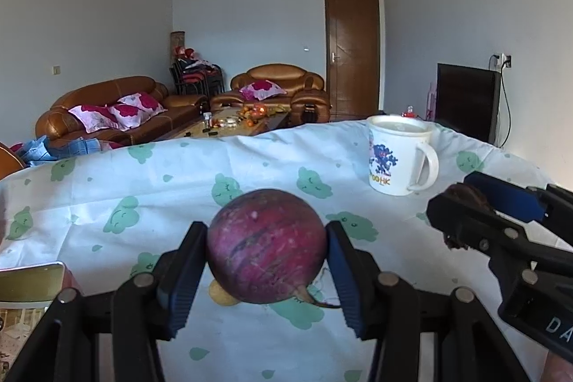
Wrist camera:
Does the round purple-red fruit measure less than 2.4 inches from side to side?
yes

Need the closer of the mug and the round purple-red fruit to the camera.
the round purple-red fruit

